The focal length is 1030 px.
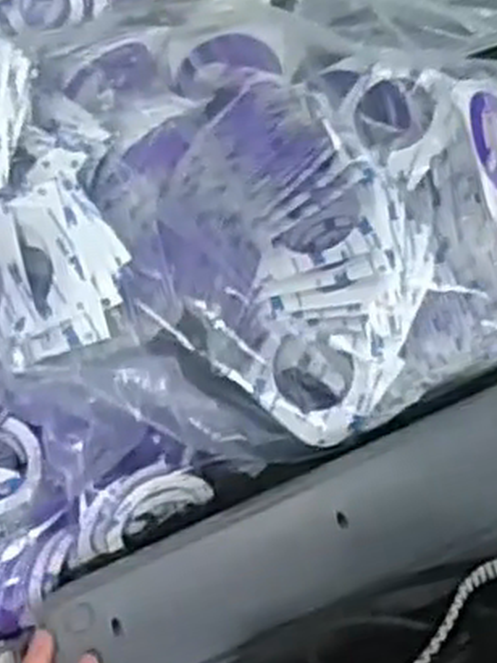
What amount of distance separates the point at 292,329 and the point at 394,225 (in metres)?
0.07

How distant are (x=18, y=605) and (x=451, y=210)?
301 millimetres

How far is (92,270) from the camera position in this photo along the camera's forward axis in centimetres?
48.1

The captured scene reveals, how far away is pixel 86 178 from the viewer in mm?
498

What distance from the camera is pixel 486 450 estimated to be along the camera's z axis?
0.54m

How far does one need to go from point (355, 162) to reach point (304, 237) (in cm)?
4.7

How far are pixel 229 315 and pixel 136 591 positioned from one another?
14.5cm

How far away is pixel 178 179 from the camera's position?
1.721 feet

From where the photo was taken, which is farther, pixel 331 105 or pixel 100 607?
pixel 331 105

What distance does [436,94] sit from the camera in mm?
541

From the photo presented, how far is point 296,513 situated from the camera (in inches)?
20.79

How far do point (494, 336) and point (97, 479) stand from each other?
21.5cm

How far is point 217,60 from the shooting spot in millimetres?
560

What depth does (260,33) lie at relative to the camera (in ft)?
1.92

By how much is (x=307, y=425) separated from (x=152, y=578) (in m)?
0.11

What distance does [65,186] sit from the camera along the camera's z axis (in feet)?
1.61

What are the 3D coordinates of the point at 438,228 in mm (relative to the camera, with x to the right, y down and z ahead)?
(100, -54, 537)

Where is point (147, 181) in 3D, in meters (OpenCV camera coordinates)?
(-0.051, -0.075, 0.521)

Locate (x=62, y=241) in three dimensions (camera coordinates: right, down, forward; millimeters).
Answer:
(-86, -42, 481)
